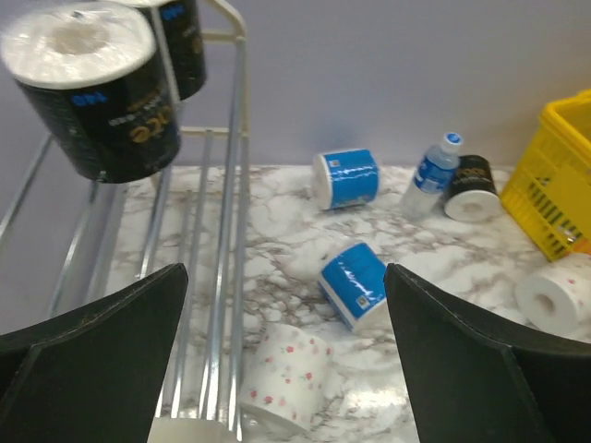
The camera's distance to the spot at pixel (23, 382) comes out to 0.062 m.
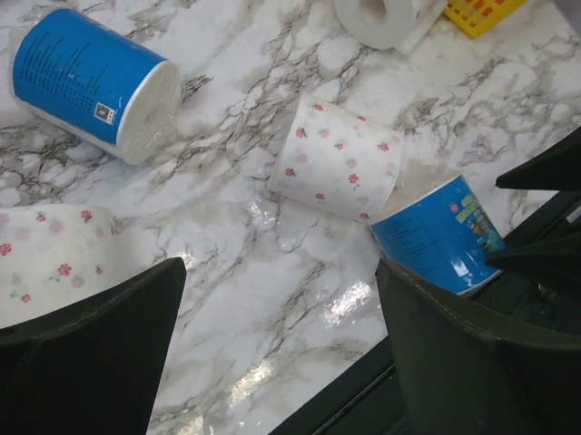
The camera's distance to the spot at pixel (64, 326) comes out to 0.078 m.
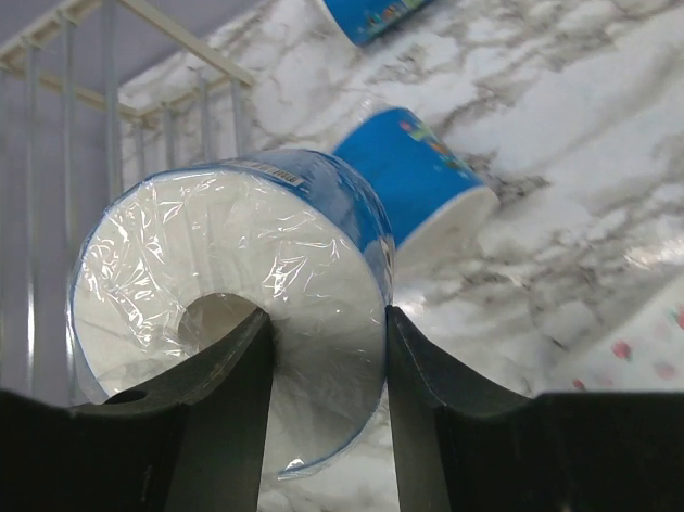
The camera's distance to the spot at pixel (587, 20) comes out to 0.364 m.
